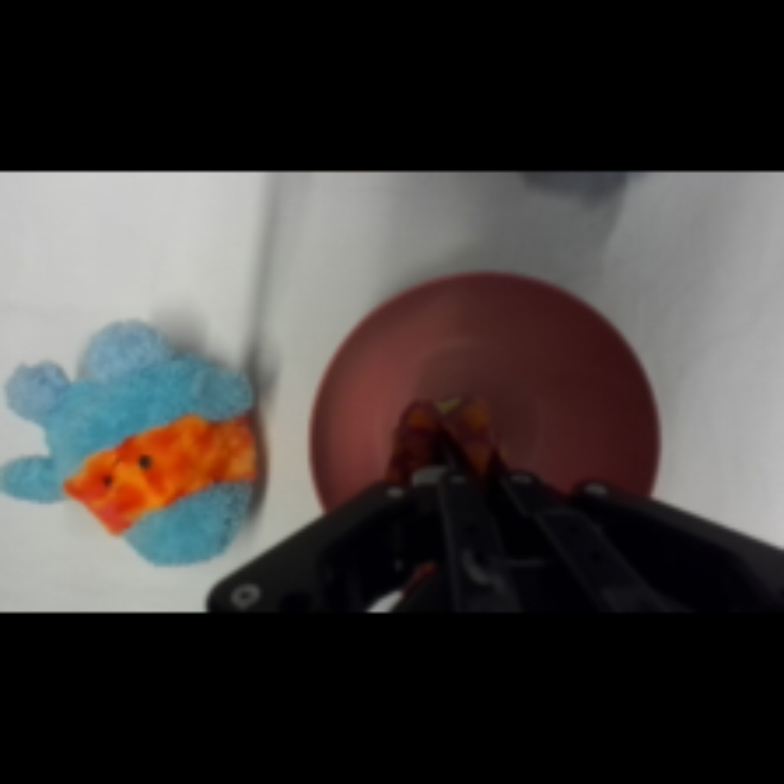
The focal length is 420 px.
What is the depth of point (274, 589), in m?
0.081
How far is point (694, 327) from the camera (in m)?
0.260
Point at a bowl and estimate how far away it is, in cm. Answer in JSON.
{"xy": [526, 341], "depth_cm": 25.0}
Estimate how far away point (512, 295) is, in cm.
22.0
